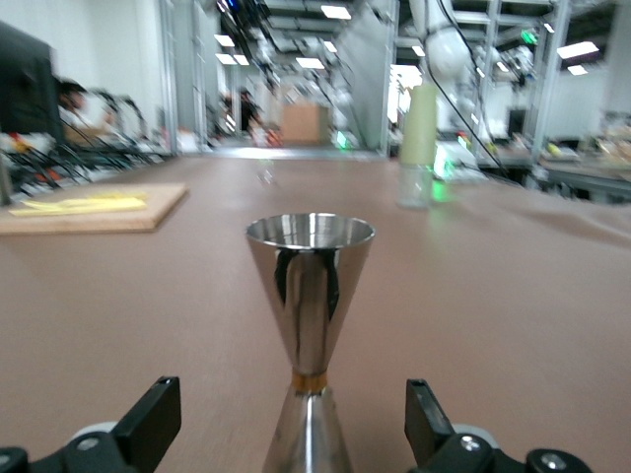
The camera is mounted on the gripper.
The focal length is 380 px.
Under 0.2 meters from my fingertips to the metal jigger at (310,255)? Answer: Yes
